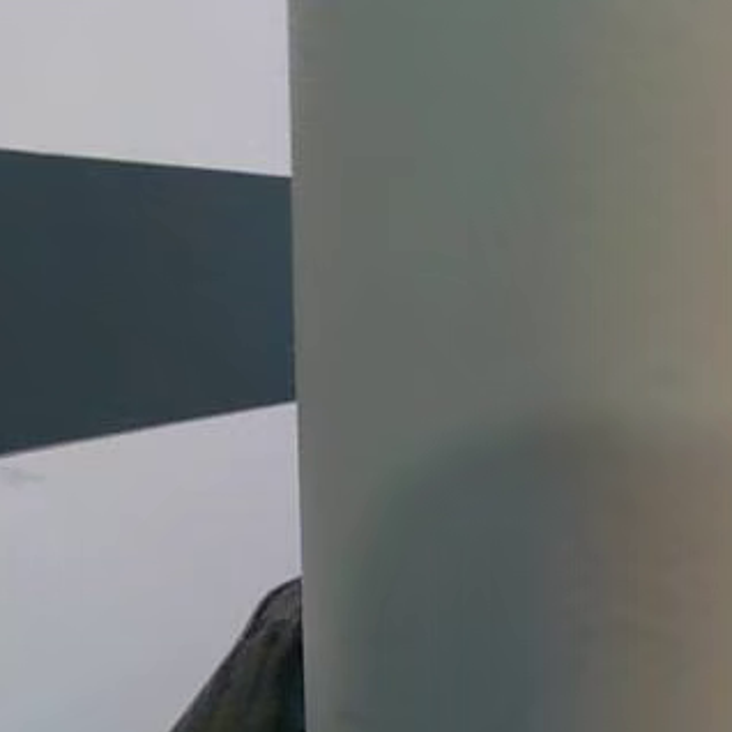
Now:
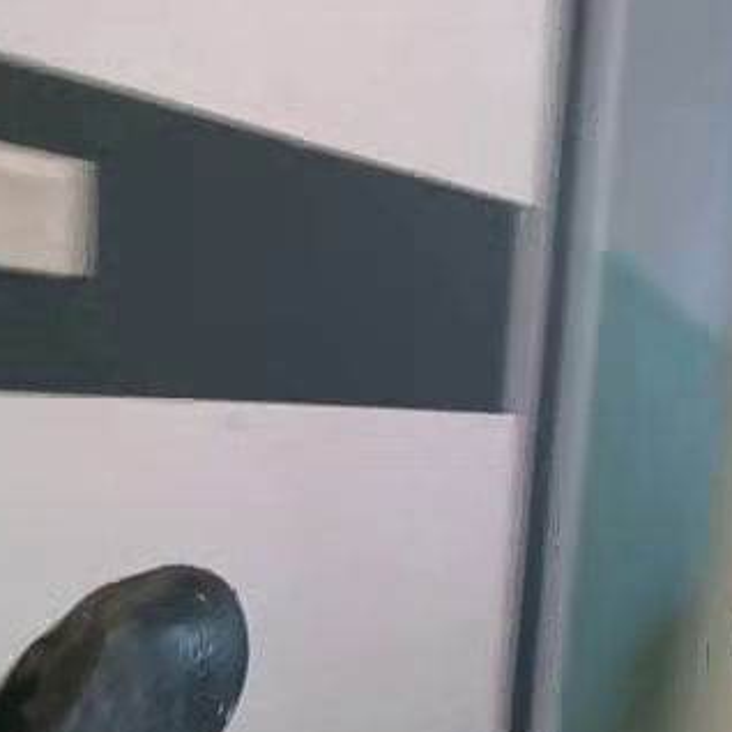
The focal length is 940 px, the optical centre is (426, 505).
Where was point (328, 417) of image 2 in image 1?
[119, 446]
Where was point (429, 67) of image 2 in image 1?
[159, 41]
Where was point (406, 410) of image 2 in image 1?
[204, 419]
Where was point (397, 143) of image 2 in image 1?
[138, 132]
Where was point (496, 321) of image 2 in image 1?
[283, 303]
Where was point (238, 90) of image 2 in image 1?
out of view
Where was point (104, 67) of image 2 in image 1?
out of view
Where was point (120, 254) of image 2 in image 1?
out of view
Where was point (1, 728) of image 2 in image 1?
on the gripper
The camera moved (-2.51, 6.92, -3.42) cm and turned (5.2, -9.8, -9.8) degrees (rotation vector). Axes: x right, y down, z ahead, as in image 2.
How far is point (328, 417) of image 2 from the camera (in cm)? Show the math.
Match in image 1: (119, 446)
Lens distortion: small
Corrected for the turn = (119, 446) rotated by (-5.2, 9.8, 9.8) degrees = (296, 496)
Disparity in y = 496 - 417 = 79 px
Pixels from centre = 496 - 505 = -9 px
Depth = (focal length · move down - pixels from centre · move ahead) / disparity = (940 · 6.92 - (-9) · (-3.42)) / 79 = (6504.8 - 30.78) / 79 = 6474.02 / 79 = 81.9 cm
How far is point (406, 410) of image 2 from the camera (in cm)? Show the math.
Match in image 1: (204, 419)
Lens distortion: small
Corrected for the turn = (204, 419) rotated by (-5.2, 9.8, 9.8) degrees = (379, 483)
Disparity in y = 483 - 410 = 73 px
Pixels from centre = 483 - 505 = -22 px
Depth = (focal length · move down - pixels from centre · move ahead) / disparity = (940 · 6.92 - (-22) · (-3.42)) / 73 = (6504.8 - 75.24) / 73 = 6429.56 / 73 = 88.1 cm
